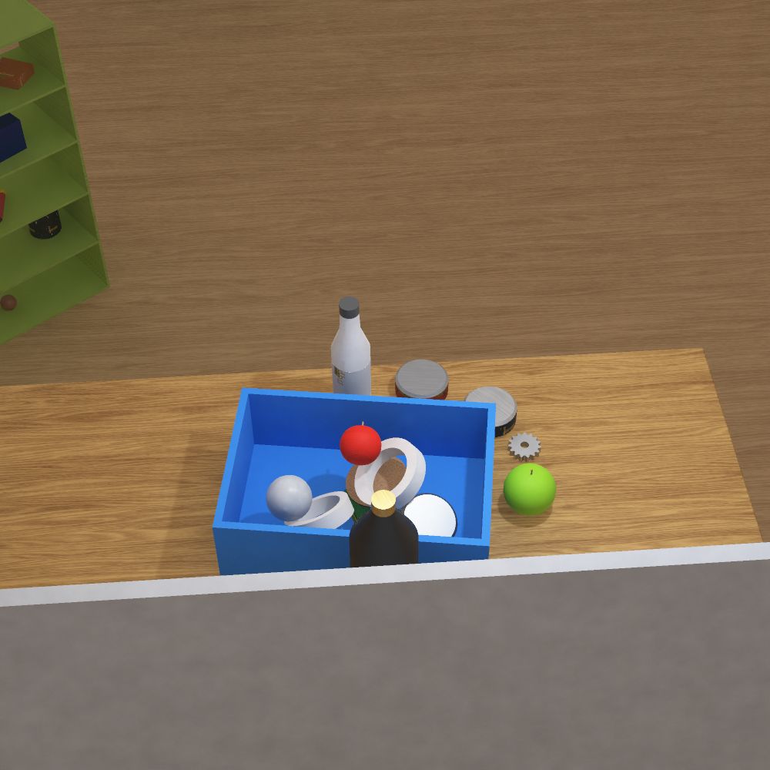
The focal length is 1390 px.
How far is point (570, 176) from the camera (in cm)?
403.2
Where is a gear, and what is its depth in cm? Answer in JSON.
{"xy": [524, 452], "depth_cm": 212.9}
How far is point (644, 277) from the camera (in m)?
3.742
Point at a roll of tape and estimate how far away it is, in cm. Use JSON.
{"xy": [408, 480], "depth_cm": 196.9}
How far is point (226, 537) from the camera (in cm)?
191.7
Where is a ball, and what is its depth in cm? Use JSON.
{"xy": [289, 498], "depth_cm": 196.0}
